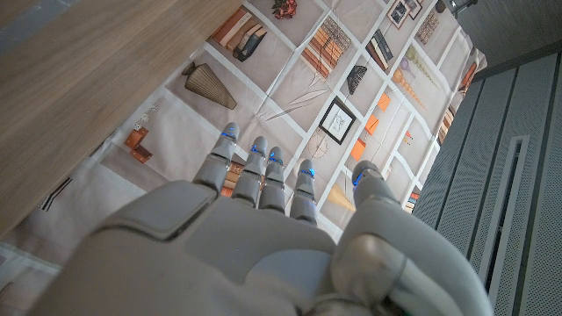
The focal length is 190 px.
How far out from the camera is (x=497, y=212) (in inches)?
43.34

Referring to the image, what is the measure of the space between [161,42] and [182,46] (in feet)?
0.238

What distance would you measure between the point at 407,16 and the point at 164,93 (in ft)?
2.871

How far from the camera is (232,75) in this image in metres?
0.498

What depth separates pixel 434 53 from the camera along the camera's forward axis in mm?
779

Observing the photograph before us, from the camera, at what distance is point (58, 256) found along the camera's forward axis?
0.366 m

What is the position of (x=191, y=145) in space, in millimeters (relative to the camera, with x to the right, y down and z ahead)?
(-218, -42, 458)

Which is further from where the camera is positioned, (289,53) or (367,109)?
(367,109)

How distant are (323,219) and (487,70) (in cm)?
212.4

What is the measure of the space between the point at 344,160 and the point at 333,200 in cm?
12.4

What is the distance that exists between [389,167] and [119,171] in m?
0.765

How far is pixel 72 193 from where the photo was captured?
377mm

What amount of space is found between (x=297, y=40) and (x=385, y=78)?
0.340 m

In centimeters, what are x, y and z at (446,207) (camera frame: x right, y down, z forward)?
(108.6, 26.5, 131.1)

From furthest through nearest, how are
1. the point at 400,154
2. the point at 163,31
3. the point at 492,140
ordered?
the point at 492,140 → the point at 400,154 → the point at 163,31

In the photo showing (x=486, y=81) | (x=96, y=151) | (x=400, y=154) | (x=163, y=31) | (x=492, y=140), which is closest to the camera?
(x=163, y=31)

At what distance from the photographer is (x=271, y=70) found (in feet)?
1.764

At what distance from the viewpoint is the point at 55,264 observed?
0.364 m

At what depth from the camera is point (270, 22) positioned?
548 millimetres

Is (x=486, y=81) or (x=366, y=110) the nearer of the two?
(x=366, y=110)

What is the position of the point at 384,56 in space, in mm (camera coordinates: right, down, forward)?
(350, -353, 689)

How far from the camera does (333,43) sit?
0.617 metres

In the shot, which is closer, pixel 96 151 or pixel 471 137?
pixel 96 151
